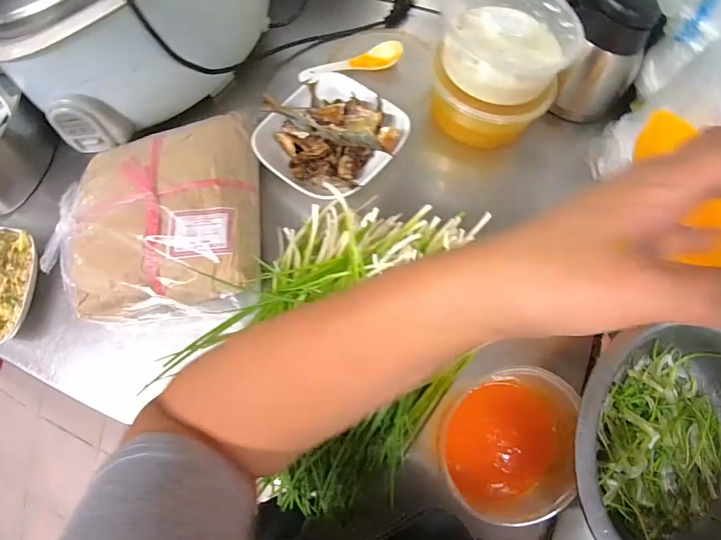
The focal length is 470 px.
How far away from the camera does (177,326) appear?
1.646 ft

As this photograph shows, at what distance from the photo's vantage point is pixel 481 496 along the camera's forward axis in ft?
1.440

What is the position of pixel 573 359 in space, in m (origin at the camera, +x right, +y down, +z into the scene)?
(0.233, 0.095, 0.469)

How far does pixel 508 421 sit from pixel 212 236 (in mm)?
354

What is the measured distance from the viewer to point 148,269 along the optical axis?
43.9cm

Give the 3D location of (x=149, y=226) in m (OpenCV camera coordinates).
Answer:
(-0.215, -0.050, 0.440)

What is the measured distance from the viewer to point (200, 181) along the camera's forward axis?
0.465m

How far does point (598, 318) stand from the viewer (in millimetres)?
138

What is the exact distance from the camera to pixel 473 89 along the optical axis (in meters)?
0.459

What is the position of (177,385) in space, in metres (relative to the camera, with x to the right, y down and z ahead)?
(-0.108, 0.062, 0.251)

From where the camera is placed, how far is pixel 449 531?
0.292m

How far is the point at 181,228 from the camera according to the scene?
445mm

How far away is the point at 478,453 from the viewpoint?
1.465 ft
